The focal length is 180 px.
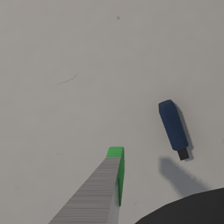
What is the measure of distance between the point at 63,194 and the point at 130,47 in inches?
6.12

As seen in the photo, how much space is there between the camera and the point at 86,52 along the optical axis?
0.141 m

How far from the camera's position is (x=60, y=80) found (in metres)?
0.151

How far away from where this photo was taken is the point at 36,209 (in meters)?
0.199

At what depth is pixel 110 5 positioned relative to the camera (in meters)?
0.129

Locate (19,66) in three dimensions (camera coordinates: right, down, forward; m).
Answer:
(-0.072, -0.036, 0.152)

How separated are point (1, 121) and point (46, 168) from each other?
0.058m

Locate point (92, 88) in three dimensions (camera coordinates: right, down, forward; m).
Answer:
(-0.015, -0.020, 0.150)

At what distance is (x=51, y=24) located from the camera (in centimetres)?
13.9

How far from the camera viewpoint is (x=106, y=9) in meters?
0.130

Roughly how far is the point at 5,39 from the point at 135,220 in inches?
8.05

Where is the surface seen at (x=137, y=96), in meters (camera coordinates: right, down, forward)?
(0.021, -0.013, 0.147)

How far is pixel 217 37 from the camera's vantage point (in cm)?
12.5

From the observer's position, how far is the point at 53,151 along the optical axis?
0.174 metres

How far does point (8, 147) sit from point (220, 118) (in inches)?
7.52

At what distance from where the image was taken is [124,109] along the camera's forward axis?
5.99 inches
